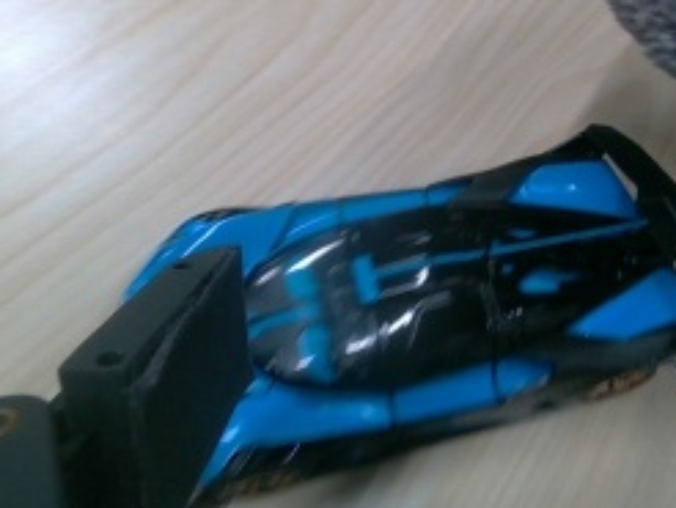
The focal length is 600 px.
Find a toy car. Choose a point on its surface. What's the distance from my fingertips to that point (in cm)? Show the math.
Where the fingertips would meet: pixel (455, 281), depth ≈ 11.4 cm
Toy car: pixel (465, 303), depth ≈ 13.5 cm
Forward = object depth - fingertip depth = 13.5 - 11.4 = 2.1 cm
Right of the fingertips ≈ 0.4 cm
Down from the fingertips ≈ 0.6 cm
Total distance = sqrt(forward^2 + right^2 + down^2) = sqrt(2.1^2 + 0.4^2 + 0.6^2) = 2.2 cm
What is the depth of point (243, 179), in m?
0.188
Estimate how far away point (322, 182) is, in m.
0.190
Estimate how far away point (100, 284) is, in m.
0.165
